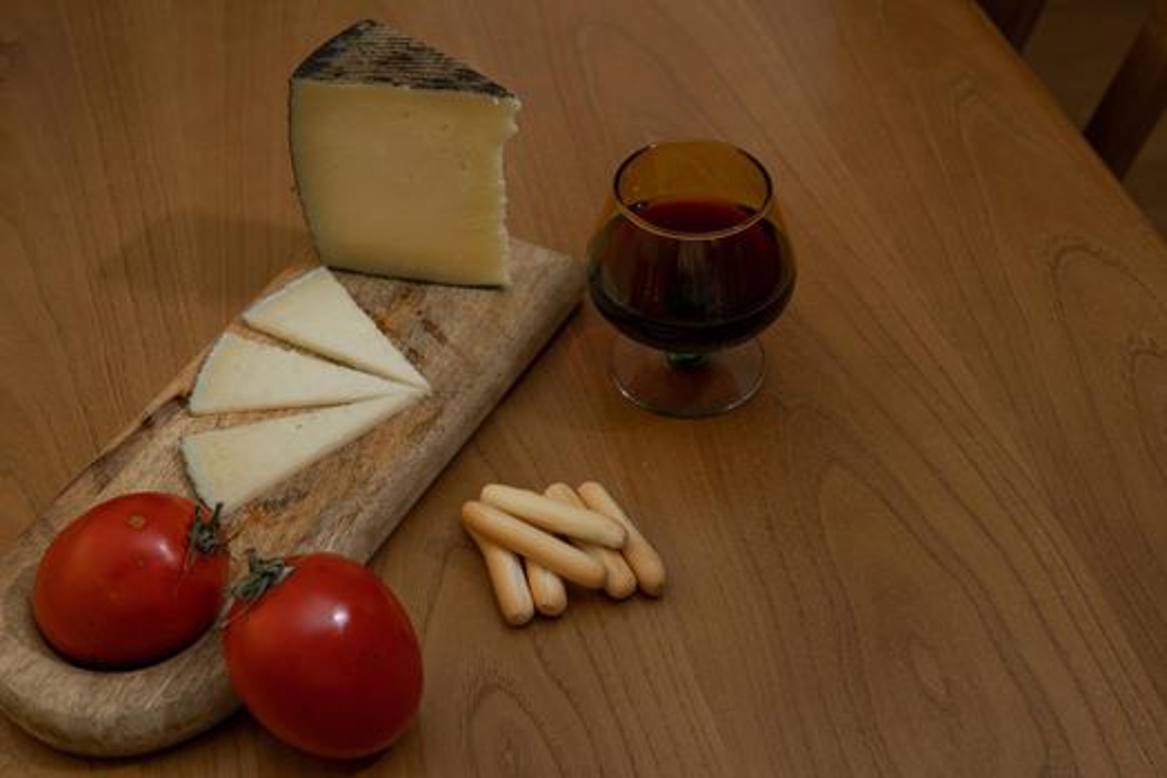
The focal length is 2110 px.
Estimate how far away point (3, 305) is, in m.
0.919
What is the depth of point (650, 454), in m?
0.848
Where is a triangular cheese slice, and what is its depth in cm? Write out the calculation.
Position in the image: (276, 447)
Edge pixels: (192, 479), (421, 394)
Span in pixels = √((421 − 192)² + (479 − 394)²) = 244 px
Actual span ≈ 9.5 cm
Depth = focal length × actual span / span in pixels = 2110 × 9.5 / 244 = 82.2 cm
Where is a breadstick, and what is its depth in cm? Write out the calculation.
Position in the image: (556, 516)
Edge pixels: (483, 490), (623, 539)
Span in pixels = √((623 − 483)² + (539 − 490)²) = 148 px
Actual span ≈ 5.6 cm
Depth = focal length × actual span / span in pixels = 2110 × 5.6 / 148 = 79.8 cm
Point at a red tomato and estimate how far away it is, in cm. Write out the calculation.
Position in the image: (323, 654)
Edge pixels: (252, 556), (394, 739)
Span in pixels = √((394 − 252)² + (739 − 556)²) = 232 px
Actual span ≈ 7.9 cm
Depth = focal length × actual span / span in pixels = 2110 × 7.9 / 232 = 71.8 cm
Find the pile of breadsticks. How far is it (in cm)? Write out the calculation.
Position in the image: (559, 547)
Edge pixels: (463, 525), (663, 565)
Span in pixels = √((663 − 463)² + (565 − 525)²) = 204 px
Actual span ≈ 7.7 cm
Depth = focal length × actual span / span in pixels = 2110 × 7.7 / 204 = 79.6 cm
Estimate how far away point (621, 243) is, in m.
0.820
